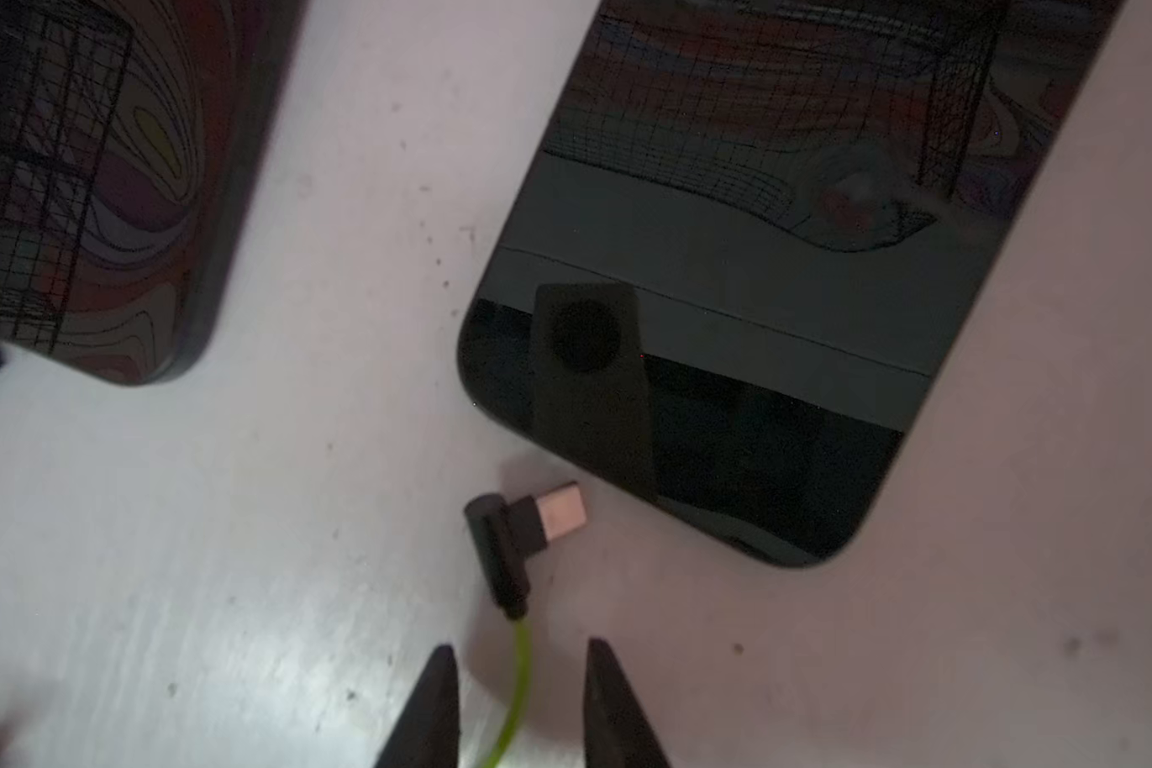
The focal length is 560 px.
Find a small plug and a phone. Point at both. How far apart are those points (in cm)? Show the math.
Small plug: pixel (511, 530), depth ≈ 9.8 cm
Phone: pixel (830, 71), depth ≈ 9.2 cm
Gap across the image ≈ 8.8 cm
Depth gap = 9.8 - 9.2 = 0.6 cm
Straight-line distance = √(gap across the image² + depth gap²) = √(8.8² + 0.6²) = 8.8 cm
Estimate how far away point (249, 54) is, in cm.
10.3
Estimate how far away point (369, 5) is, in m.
0.10
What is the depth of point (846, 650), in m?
0.10
